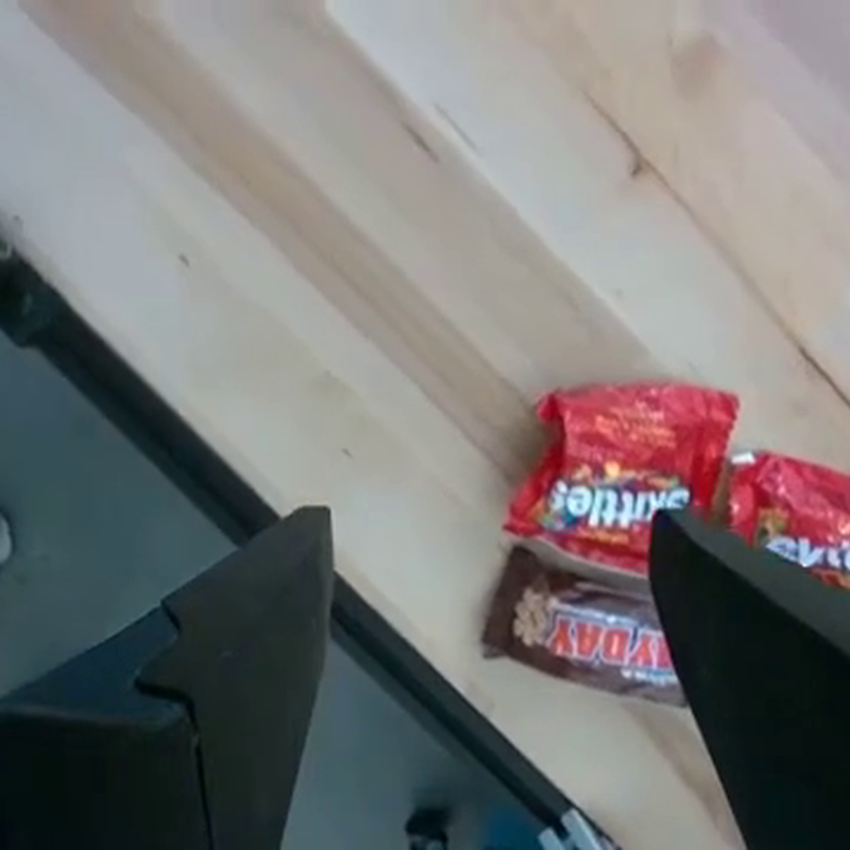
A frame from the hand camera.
the brown PayDay bar located at (572, 626) distance to camera (meters): 0.27
the brown PayDay bar located at (572, 626) left or right of hand: right
the brown PayDay bar located at (572, 626) above/below tool axis (wrist cam) (meters): down 0.11
